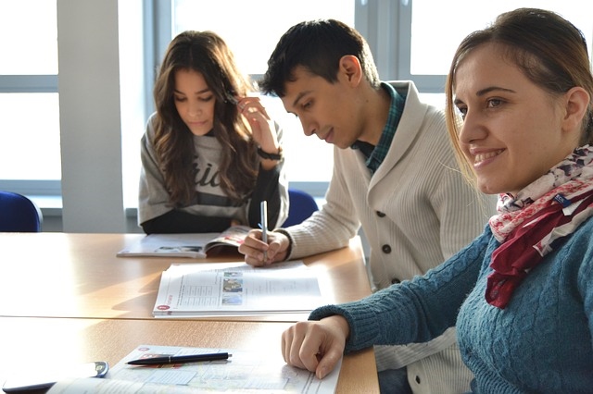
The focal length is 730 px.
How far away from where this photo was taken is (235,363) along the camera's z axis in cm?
110

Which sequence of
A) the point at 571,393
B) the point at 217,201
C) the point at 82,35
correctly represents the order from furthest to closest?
the point at 82,35
the point at 217,201
the point at 571,393

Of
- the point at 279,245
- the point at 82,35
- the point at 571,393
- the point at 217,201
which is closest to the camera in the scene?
the point at 571,393

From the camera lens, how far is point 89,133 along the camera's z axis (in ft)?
10.2

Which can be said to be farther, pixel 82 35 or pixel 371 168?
pixel 82 35

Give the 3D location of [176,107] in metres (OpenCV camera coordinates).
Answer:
(-0.39, -0.29, 2.39)

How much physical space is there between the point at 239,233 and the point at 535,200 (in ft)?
3.73

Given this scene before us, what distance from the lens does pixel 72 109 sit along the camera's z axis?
3102mm

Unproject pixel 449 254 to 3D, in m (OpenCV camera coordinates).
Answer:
(0.34, 0.13, 1.61)

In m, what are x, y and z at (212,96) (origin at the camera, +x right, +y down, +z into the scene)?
(-0.27, -0.32, 2.35)

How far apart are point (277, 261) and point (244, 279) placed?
22 centimetres

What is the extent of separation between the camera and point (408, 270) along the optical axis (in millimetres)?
1777

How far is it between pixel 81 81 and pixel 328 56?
1646 mm

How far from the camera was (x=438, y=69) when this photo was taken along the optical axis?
11.0ft

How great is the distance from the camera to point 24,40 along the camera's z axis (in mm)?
3467

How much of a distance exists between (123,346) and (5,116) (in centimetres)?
272

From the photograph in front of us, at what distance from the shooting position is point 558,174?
1021 mm

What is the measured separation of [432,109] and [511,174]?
0.73m

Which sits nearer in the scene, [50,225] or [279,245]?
[279,245]

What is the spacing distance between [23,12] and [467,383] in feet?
9.14

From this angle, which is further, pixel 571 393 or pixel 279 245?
pixel 279 245

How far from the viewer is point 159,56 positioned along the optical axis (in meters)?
3.38

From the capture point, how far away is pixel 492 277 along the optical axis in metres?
1.03
